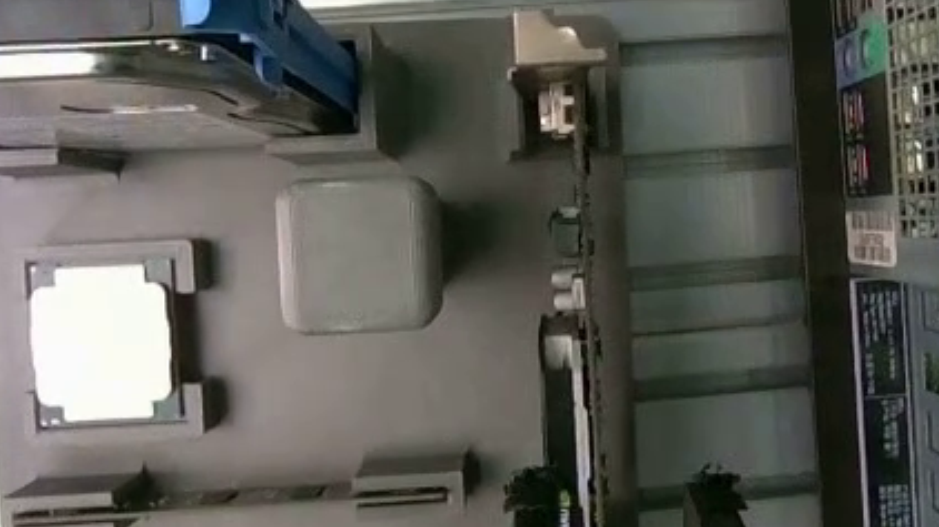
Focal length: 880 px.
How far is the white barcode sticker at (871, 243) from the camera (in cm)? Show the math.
Actual size ≈ 1.8 cm
Opposite edges: (871, 210), (871, 265)
Size in the image = 265 - 210 = 55 px
Depth = focal length × actual size / size in the image = 880 × 1.8 / 55 = 28.8 cm
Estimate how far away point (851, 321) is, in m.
0.296
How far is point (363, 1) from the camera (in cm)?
30.0
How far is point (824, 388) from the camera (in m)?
0.298
